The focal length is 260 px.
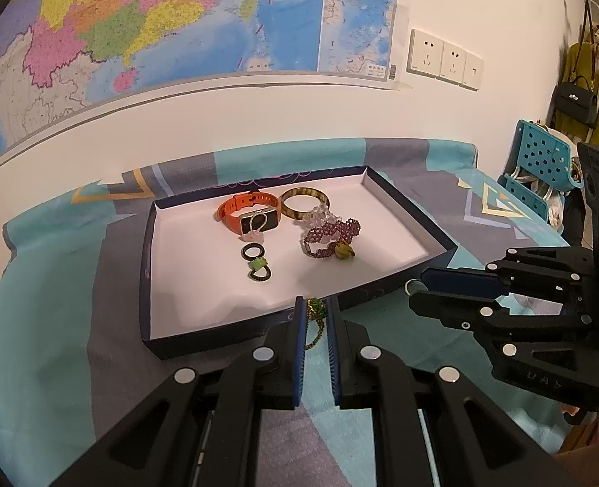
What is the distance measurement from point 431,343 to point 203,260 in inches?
8.96

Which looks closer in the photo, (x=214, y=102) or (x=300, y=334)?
(x=300, y=334)

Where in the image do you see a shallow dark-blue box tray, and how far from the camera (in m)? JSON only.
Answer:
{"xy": [154, 261], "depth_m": 0.233}

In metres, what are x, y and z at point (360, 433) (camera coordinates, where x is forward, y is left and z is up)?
(0.136, -0.039, -0.130)

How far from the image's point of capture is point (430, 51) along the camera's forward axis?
13.20 inches

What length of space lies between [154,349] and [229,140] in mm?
299

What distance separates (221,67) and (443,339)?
407mm

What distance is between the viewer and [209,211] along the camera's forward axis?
11.88 inches

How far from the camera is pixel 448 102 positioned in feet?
1.418

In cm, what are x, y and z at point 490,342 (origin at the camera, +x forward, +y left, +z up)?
(9.1, -9.1, -4.8)

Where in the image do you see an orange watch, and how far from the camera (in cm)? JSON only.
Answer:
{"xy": [250, 216], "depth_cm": 26.1}

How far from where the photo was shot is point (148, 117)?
276 mm

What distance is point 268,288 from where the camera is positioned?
226 mm

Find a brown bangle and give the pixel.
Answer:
(304, 202)

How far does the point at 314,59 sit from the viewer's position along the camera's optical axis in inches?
12.16

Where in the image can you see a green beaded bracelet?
[314,319]

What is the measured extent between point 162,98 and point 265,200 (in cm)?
20.7

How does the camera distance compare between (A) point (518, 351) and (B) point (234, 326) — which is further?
(B) point (234, 326)

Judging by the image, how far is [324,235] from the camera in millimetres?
268

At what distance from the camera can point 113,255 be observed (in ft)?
0.783

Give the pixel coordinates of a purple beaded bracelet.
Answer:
(334, 238)

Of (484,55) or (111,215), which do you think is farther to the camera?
(484,55)

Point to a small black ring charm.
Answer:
(253, 257)
